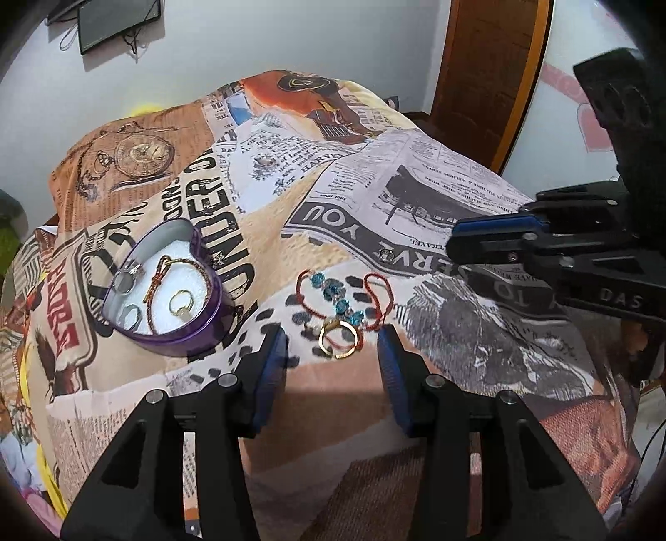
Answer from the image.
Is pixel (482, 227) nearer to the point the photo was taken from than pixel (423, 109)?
Yes
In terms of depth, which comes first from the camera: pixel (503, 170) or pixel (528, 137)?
Of pixel (528, 137) and pixel (503, 170), the one nearer the lens is pixel (528, 137).
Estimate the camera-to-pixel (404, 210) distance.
In this image, the depth of pixel (404, 210) is roughly 19.8 cm.
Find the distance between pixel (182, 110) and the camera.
Pixel (182, 110) lies at roughly 49.2 cm from the camera.
